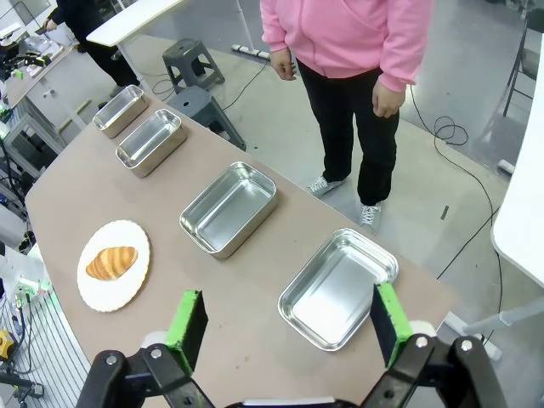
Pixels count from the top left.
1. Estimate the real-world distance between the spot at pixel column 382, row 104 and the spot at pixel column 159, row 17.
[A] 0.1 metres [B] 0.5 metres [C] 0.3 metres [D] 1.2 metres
D
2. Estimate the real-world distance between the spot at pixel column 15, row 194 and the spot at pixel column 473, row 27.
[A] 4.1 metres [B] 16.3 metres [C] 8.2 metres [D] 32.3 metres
A
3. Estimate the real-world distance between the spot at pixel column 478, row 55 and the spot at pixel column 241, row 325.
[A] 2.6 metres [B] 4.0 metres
A
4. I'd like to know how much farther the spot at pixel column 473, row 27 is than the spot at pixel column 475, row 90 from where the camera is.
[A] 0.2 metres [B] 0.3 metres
B
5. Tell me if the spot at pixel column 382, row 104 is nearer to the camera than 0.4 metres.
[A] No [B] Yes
A
